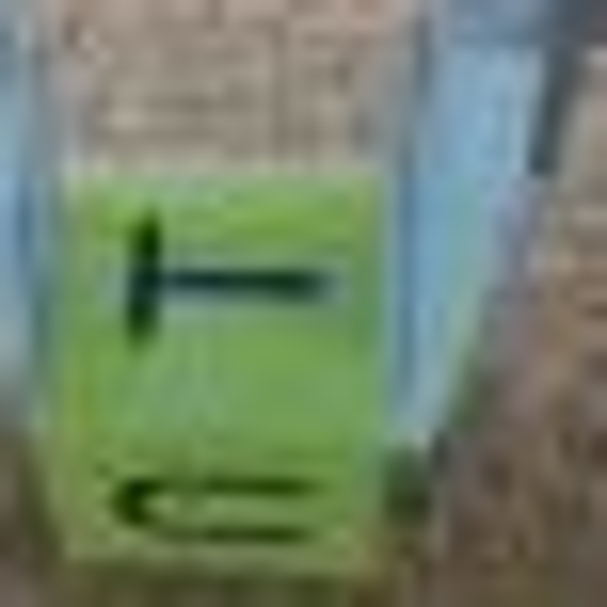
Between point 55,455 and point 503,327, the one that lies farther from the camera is point 503,327.
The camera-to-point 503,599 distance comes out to 19.4 centimeters.
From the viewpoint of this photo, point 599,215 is 22.3 centimeters away.
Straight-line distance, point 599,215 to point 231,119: 5.2 centimeters.
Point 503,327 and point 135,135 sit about 5.9 centimeters from each other.
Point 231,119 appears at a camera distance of 23.4 centimeters.
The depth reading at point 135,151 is 23.1 centimeters.
